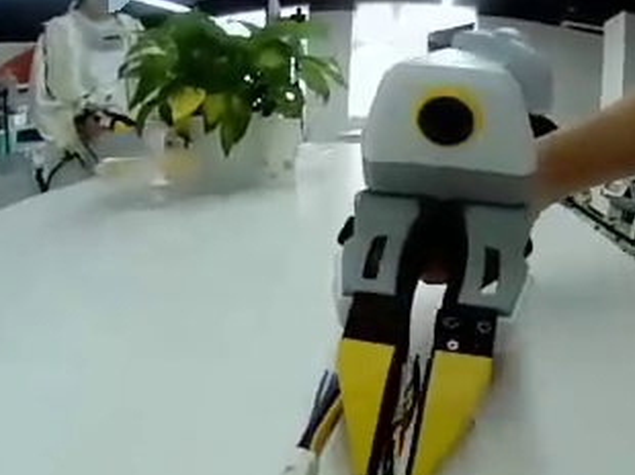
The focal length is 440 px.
- Check: the surface at (x=453, y=97) nearer than 38 cm to camera?
- Yes
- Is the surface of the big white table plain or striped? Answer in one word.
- Plain
- closer one? the point at pixel (x=44, y=416) / the surface at (x=130, y=222)
- The point at pixel (x=44, y=416)
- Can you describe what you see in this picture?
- A gripper with yellow-tipped jaws is over a white table near some colored wires, with a leafy green potted plant and a person in light clothing in the background.
- I want to know how far the surface at (x=453, y=97) is from the plant at pixel (x=222, y=78). In centimetres, please.
- 52.7 cm
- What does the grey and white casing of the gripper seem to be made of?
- Hard plastic
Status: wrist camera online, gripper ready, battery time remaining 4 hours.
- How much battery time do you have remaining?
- I have 4 hours of battery time remaining.
- How far into the scene is the plant at pixel (x=222, y=78), counting from the camera? In centimetres, please.
- 61.7 cm
